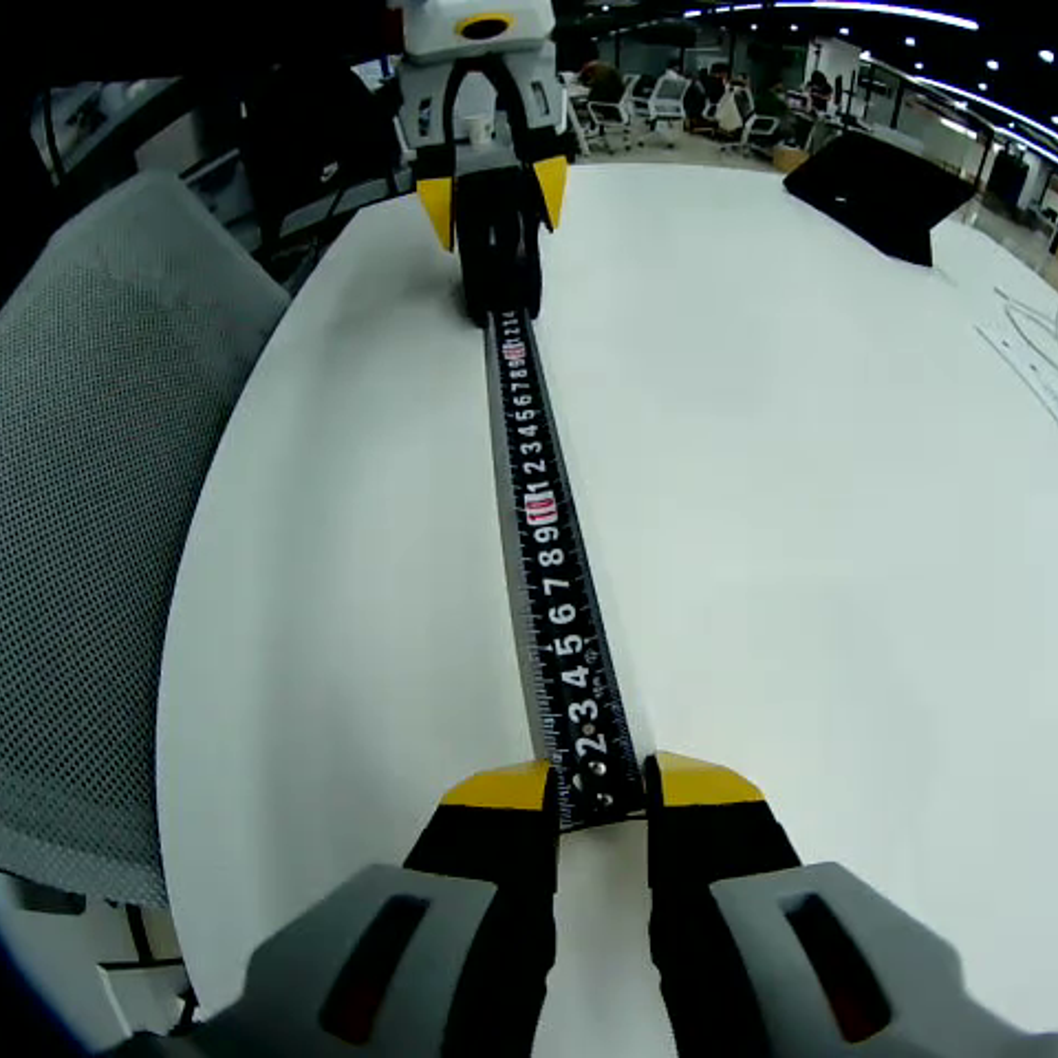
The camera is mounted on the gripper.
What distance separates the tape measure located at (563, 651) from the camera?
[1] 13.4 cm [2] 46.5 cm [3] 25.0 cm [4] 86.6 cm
[1] 13.4 cm
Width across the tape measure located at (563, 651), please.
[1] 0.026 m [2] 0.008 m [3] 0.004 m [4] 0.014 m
[1] 0.026 m
